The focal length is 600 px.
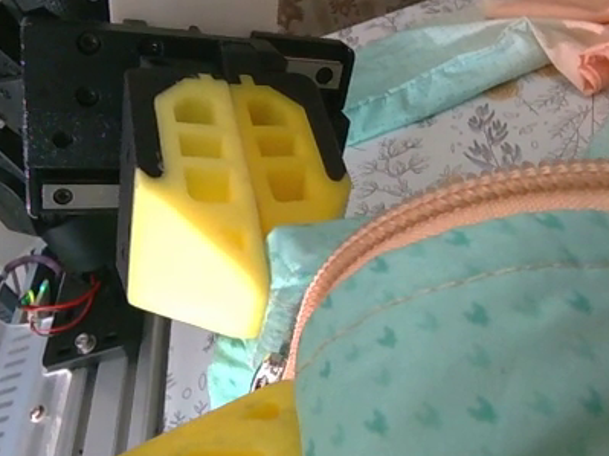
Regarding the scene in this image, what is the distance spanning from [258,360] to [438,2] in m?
0.55

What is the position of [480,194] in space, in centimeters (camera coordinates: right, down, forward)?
(1.9, -0.4, 6.4)

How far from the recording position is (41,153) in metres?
0.17

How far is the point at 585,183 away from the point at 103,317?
40.0cm

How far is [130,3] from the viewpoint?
0.529 feet

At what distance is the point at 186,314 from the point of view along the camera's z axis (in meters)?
0.13

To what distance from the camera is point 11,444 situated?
38.2 centimetres

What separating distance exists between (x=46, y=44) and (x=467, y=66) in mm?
377

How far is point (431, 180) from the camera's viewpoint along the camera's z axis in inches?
16.54

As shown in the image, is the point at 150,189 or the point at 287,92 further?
the point at 287,92

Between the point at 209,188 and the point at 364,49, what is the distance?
473mm

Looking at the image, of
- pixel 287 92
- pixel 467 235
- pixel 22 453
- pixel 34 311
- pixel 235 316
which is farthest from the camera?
pixel 34 311

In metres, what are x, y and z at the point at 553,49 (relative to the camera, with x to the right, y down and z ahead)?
(0.187, -0.134, 0.436)

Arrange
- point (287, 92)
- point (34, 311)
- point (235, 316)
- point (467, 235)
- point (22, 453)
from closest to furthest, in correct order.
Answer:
point (467, 235), point (235, 316), point (287, 92), point (22, 453), point (34, 311)

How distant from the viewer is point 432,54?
50.3 centimetres

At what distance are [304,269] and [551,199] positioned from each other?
0.06 m

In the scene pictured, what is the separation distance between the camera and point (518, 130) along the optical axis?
0.43 m

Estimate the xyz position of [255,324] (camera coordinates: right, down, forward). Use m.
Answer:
(-0.010, 0.019, 0.120)

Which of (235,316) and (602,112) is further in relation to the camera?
(602,112)

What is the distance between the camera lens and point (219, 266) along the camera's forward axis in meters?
0.12

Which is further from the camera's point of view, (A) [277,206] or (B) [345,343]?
(A) [277,206]

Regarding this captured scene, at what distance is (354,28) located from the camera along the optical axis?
1.978 feet

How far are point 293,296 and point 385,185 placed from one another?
32.9cm
